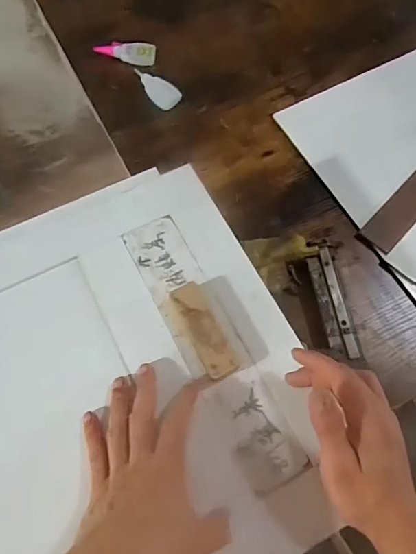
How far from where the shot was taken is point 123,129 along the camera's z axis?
0.692m

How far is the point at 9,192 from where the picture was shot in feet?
2.129

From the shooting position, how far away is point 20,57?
737 mm

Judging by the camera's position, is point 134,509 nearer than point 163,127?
Yes

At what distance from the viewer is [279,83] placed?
28.58 inches

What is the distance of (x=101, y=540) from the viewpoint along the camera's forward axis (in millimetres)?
292

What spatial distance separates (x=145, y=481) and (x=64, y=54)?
69.7 centimetres

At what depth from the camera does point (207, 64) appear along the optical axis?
28.86 inches

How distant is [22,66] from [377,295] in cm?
67.2

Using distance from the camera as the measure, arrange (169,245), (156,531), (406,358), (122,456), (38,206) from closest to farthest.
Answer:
(156,531) < (122,456) < (169,245) < (406,358) < (38,206)

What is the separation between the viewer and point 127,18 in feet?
2.517

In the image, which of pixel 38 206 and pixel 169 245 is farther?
pixel 38 206

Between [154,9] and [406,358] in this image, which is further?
[154,9]

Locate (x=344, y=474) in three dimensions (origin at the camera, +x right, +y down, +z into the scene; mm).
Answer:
(103, 148, 330)

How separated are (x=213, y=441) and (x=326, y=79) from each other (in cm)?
61.4

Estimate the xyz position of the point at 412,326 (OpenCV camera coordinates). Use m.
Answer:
(0.267, 0.065, 0.571)

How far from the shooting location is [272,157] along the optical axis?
2.229 feet

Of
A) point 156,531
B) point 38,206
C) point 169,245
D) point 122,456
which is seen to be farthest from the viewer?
point 38,206

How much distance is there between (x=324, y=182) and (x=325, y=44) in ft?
0.908

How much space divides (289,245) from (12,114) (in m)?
0.495

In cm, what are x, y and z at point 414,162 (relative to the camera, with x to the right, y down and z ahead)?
(31.3, -17.5, 66.6)

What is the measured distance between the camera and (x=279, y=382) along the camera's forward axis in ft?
1.324

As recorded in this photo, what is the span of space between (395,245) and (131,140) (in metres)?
0.423
